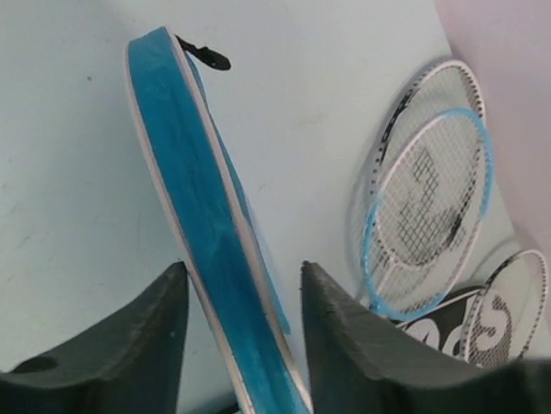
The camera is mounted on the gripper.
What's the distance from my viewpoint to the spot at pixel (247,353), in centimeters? ~13.8 cm
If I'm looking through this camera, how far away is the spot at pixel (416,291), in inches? ~22.3 in
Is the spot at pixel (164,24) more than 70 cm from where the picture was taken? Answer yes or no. no
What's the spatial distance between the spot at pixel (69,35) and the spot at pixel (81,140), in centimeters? ~6.2 cm
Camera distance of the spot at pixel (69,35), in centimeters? ~28.2 cm
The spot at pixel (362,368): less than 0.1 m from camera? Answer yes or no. yes
